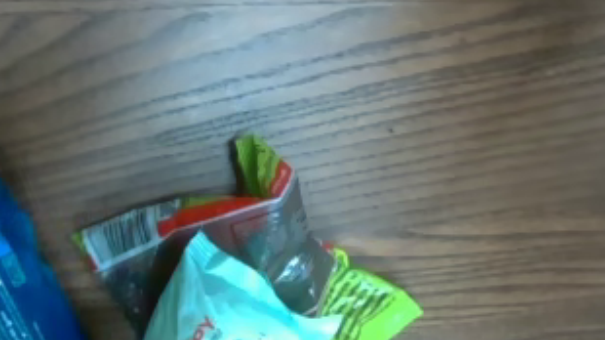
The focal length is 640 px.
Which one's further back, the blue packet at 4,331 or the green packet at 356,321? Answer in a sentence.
Between the blue packet at 4,331 and the green packet at 356,321, the greater distance from the camera belongs to the green packet.
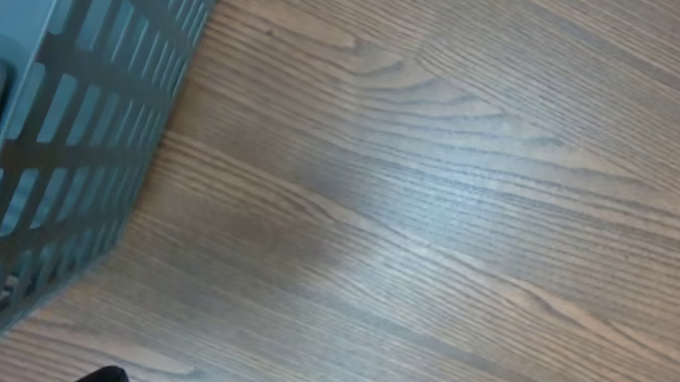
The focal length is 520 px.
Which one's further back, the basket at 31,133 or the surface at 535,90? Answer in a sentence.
Between the basket at 31,133 and the surface at 535,90, the greater distance from the camera belongs to the surface at 535,90.
